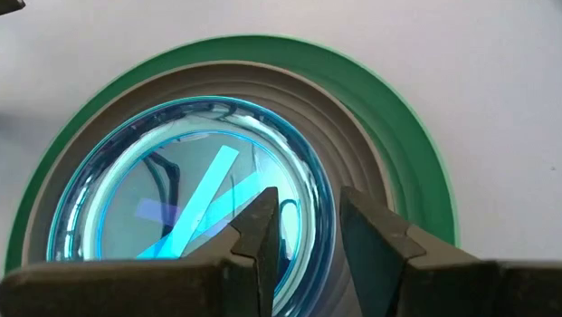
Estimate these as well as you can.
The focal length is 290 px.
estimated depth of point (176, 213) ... 18.1 centimeters
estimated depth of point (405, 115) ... 20.0 centimeters
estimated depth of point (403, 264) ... 6.2 centimeters
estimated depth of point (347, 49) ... 26.4 centimeters
